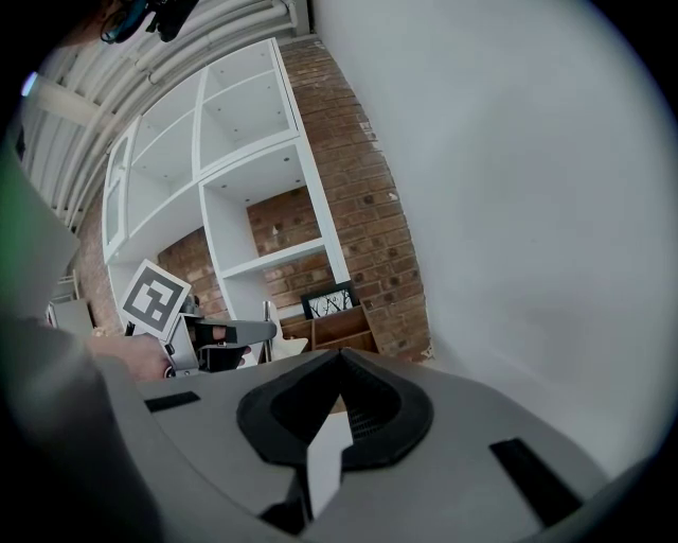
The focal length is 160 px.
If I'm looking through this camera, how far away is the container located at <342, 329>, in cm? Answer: About 28.5cm.
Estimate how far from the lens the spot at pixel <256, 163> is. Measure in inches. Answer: About 12.7in.
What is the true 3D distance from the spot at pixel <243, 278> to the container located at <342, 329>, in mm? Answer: About 320mm.
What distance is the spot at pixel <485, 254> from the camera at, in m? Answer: About 0.297m.
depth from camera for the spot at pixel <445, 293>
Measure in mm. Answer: About 512mm.
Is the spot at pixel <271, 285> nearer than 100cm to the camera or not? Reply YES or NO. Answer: YES.
